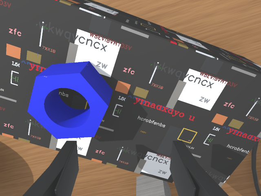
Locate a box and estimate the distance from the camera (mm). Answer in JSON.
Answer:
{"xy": [142, 81], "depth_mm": 118}

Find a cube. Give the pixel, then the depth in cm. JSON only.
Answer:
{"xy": [151, 187], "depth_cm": 23.3}

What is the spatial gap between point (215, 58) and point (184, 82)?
0.02m

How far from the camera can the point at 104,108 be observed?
0.10m

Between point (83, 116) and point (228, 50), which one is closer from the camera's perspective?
point (83, 116)

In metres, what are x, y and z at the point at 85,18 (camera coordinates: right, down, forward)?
(-0.023, -0.041, 0.103)

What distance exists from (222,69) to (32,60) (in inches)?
4.33

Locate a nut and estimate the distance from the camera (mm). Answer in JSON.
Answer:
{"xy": [60, 112], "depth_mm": 118}

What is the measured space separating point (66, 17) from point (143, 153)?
0.333 ft

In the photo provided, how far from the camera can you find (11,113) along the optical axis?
132mm

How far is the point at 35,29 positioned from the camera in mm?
107

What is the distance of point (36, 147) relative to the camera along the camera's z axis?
0.789 ft

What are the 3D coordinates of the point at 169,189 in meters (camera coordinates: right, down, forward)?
(0.050, 0.118, 0.255)

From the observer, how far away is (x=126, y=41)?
108mm

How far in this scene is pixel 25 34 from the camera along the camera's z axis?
10.8 centimetres

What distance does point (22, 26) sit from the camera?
10.7 cm

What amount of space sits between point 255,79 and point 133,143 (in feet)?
0.28

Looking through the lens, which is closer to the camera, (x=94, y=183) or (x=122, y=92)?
(x=122, y=92)

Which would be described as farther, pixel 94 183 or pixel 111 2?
pixel 94 183

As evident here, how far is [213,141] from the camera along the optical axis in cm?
13.6
